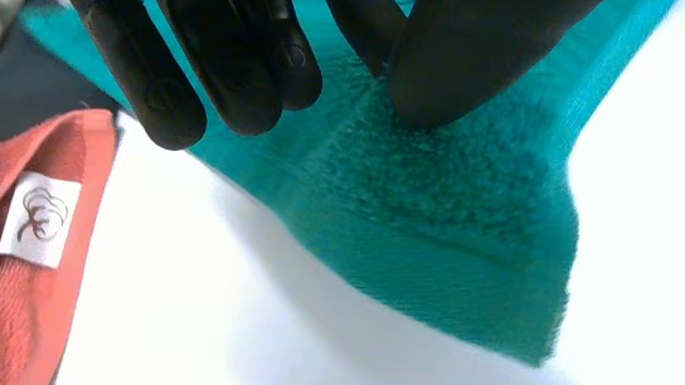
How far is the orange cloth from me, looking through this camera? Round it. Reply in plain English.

The camera is 25 cm from the orange cloth.

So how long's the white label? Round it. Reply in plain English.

It measures roughly 5 cm.

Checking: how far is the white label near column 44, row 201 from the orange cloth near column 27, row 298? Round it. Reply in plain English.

Looks like 5 cm.

